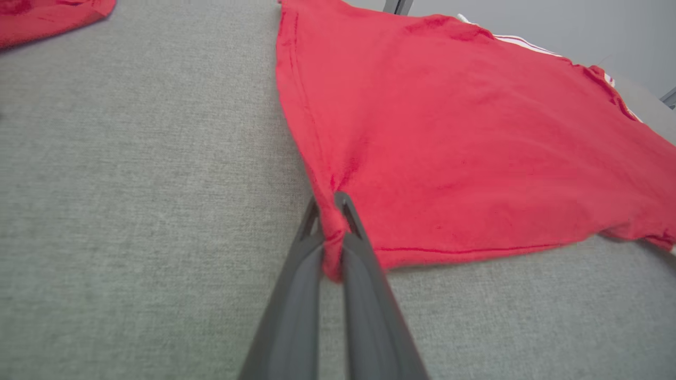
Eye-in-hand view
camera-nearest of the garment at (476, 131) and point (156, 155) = Point (156, 155).
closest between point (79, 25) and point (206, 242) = Point (206, 242).
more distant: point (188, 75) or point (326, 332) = Point (188, 75).
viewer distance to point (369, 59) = 23 centimetres.
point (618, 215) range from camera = 18 centimetres.
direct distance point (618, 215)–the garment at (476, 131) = 12 centimetres.
